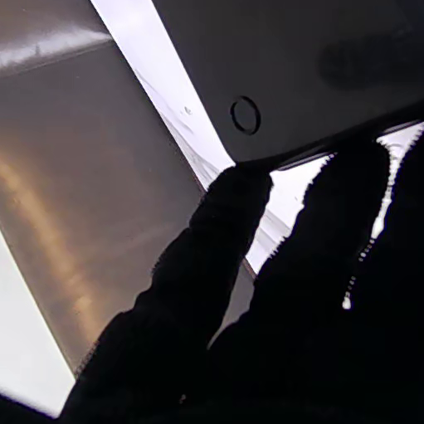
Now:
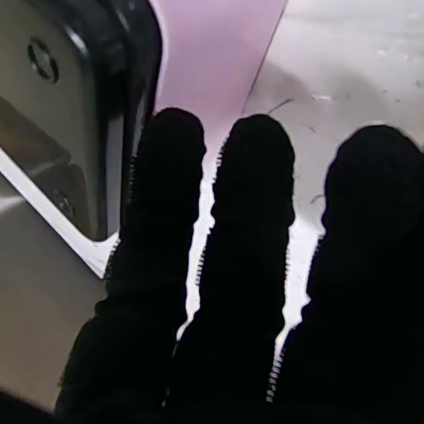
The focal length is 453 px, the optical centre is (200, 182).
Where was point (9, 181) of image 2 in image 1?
[101, 15]
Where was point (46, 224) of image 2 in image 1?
[132, 73]
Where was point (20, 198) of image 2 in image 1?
[110, 38]
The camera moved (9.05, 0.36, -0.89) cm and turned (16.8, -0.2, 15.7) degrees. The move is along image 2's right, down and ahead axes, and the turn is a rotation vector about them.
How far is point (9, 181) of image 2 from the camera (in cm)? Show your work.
Match in image 1: (101, 15)
Lens distortion: small
With the camera's turn undone = (101, 15) rotated by (-16.8, 0.2, -15.7) degrees = (86, 184)
Parallax in x = 86 - 9 = 77 px
Pixels from centre = 86 - 200 = -114 px
Depth = (focal length * move right - pixels from centre * move ahead) / parallax = (453 * 9.05 - (-114) * (-0.89)) / 77 = (4099.65 - 101.46) / 77 = 3998.19 / 77 = 51.9 cm
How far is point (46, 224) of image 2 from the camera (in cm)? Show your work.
Match in image 1: (132, 73)
Lens distortion: small
With the camera's turn undone = (132, 73) rotated by (-16.8, 0.2, -15.7) degrees = (127, 228)
Parallax in x = 127 - 46 = 81 px
Pixels from centre = 127 - 200 = -73 px
Depth = (focal length * move right - pixels from centre * move ahead) / parallax = (453 * 9.05 - (-73) * (-0.89)) / 81 = (4099.65 - 64.97) / 81 = 4034.68 / 81 = 49.8 cm
